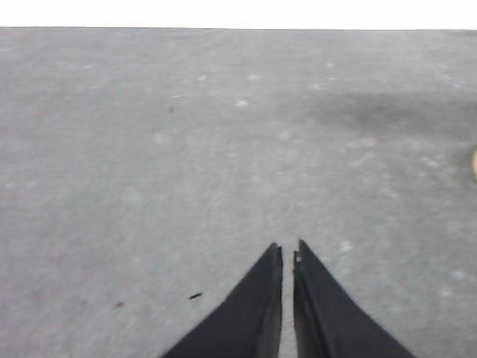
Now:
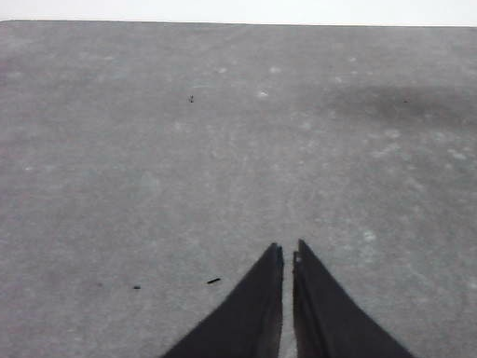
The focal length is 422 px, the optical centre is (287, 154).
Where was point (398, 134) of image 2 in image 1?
[374, 142]
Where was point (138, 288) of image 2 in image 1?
[121, 305]
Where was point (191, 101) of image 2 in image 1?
[171, 111]
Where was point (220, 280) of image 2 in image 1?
[201, 295]
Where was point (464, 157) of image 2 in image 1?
[437, 164]
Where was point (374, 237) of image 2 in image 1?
[350, 247]
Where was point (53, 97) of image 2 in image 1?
[31, 109]
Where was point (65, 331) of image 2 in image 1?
[51, 351]
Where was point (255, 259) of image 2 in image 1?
[236, 273]
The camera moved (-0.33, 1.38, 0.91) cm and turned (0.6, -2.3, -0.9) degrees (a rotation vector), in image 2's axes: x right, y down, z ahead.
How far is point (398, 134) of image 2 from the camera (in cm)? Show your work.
In image 1: (374, 142)
Lens distortion: small
Corrected for the turn = (374, 142) rotated by (-0.6, 2.3, 0.9) degrees = (392, 148)
Shift in y = 148 - 134 = 14 px
Pixels from centre = 148 - 154 = -6 px
Depth = (focal length * move down - pixels from centre * move ahead) / shift = (422 * 1.38 - (-6) * 0.91) / 14 = (582.36 - (-5.46)) / 14 = 587.82 / 14 = 42.0 cm
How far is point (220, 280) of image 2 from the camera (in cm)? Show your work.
In image 1: (201, 295)
Lens distortion: small
Corrected for the turn = (201, 295) rotated by (-0.6, 2.3, 0.9) degrees = (216, 298)
Shift in y = 298 - 280 = 18 px
Pixels from centre = 298 - 154 = 144 px
Depth = (focal length * move down - pixels from centre * move ahead) / shift = (422 * 1.38 - 144 * 0.91) / 18 = (582.36 - 131.04) / 18 = 451.32 / 18 = 25.1 cm
